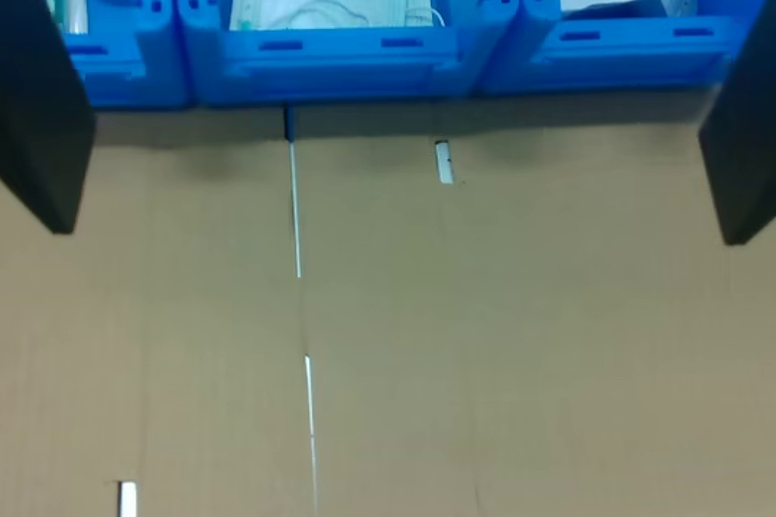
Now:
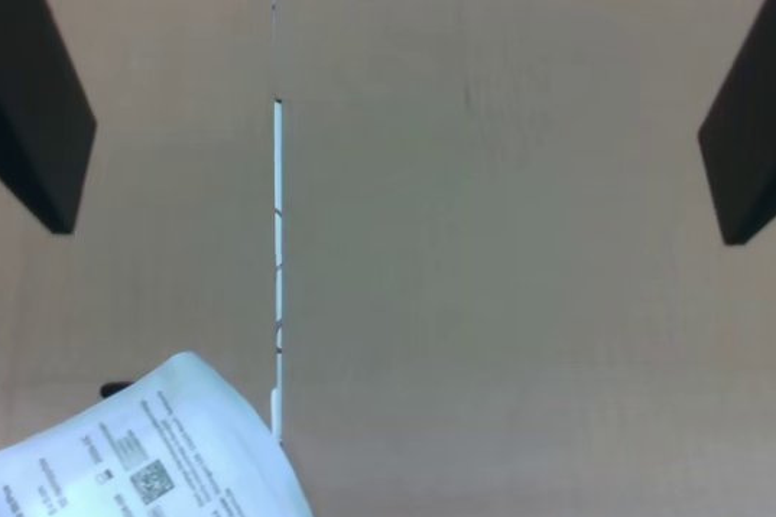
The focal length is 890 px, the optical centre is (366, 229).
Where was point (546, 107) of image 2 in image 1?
[547, 505]
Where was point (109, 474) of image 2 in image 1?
out of view
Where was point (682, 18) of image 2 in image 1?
[662, 386]
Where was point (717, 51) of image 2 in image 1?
[695, 417]
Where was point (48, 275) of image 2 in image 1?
out of view
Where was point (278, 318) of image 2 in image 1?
out of view
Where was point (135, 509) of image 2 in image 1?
out of view
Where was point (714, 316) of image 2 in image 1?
out of view
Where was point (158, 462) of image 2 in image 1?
out of view
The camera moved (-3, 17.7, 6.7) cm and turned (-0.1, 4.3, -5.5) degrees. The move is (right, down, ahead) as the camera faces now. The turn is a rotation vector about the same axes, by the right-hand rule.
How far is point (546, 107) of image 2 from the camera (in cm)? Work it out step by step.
In image 1: (547, 505)
Lens distortion: small
With the camera's turn undone = (547, 505) rotated by (0.1, -4.3, 5.5) degrees = (452, 513)
Disparity in y = 513 − 107 = 406 px
Pixels from centre = 513 − 229 = 284 px
Depth = (focal length × move down − pixels from centre × move ahead) ÷ disparity = (890 × 17.7 − 284 × 6.7) ÷ 406 = (15753 − 1902.8) ÷ 406 = 13850.2 ÷ 406 = 34.1 cm
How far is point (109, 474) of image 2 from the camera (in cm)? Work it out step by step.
In image 1: out of view, so can't triangulate
Depth ≈ 22.3 cm
